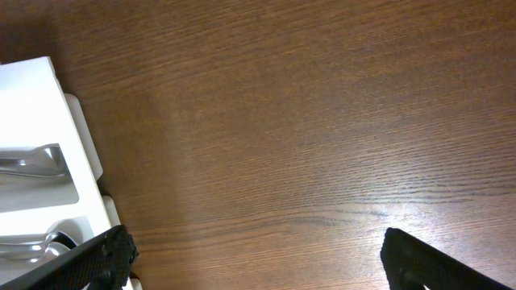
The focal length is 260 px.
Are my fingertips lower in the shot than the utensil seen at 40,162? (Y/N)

Y

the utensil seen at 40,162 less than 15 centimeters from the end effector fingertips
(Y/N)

N

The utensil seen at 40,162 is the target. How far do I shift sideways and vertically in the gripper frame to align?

21.7 centimeters left / 5.4 centimeters down

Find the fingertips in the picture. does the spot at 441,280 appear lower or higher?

lower

